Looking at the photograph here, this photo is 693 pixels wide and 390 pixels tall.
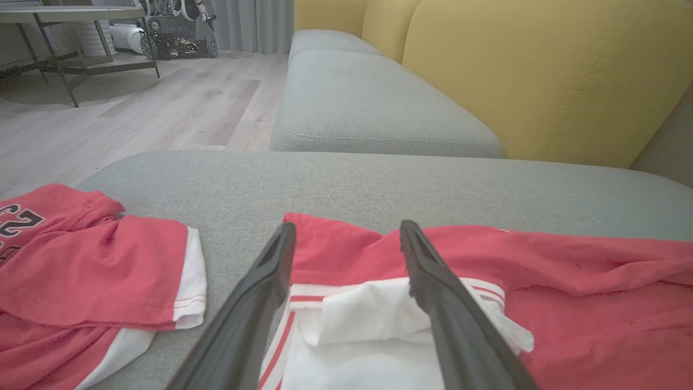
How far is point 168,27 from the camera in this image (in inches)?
96.21

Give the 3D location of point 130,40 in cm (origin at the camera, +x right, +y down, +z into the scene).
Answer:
(-211.4, -162.6, 246.0)

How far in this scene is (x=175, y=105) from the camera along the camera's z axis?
1523mm

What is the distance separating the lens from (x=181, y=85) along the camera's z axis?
6.031ft

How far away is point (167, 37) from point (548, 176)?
3.27 metres

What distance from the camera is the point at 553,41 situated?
554 mm

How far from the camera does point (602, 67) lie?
48.5 cm

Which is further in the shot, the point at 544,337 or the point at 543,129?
the point at 543,129

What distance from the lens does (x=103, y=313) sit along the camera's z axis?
15.7 centimetres

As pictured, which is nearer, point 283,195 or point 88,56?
point 283,195

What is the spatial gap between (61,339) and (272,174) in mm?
243

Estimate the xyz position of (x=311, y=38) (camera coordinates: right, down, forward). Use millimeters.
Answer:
(-251, -1182, 1829)

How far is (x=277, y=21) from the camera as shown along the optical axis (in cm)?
306.3

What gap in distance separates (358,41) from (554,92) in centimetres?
170.7

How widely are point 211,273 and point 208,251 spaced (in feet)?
0.09

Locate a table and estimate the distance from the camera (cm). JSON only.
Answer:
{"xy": [70, 16], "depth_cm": 121.4}

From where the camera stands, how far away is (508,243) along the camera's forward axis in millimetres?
217

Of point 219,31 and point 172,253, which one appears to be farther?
point 219,31
